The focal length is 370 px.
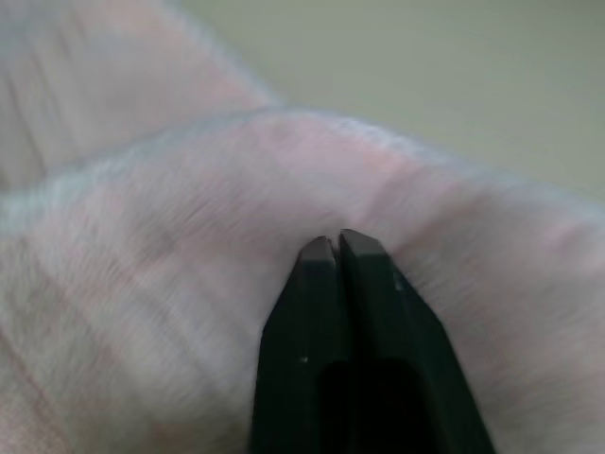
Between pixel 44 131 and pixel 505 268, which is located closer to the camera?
pixel 505 268

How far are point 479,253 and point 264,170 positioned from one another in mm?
58

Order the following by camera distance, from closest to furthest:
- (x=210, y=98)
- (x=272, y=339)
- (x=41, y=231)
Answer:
1. (x=272, y=339)
2. (x=41, y=231)
3. (x=210, y=98)

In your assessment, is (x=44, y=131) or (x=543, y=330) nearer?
(x=543, y=330)

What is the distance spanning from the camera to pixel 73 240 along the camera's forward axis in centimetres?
8.7

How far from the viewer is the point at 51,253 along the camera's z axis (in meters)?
0.085

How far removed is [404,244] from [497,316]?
0.027 metres

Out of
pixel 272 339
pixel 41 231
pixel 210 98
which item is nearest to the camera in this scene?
pixel 272 339

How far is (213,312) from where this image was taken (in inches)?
3.37

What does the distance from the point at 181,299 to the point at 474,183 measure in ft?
0.255

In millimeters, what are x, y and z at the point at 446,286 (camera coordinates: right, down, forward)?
(34, 14, 86)

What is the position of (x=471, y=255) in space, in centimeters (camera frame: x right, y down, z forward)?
(4.0, 0.7, 8.6)

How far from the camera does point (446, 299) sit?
0.084 metres

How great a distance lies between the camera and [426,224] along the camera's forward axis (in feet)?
0.312

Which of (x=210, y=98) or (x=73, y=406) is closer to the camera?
(x=73, y=406)

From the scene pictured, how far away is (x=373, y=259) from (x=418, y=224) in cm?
2.8

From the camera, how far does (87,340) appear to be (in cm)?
7.9

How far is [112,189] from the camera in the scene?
9.3 cm

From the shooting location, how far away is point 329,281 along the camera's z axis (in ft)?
0.237

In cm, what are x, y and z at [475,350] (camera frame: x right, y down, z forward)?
(3.7, 2.6, 7.8)

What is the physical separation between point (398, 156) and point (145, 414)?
8.7cm

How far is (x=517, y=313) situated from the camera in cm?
7.8

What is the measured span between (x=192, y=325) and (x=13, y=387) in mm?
37
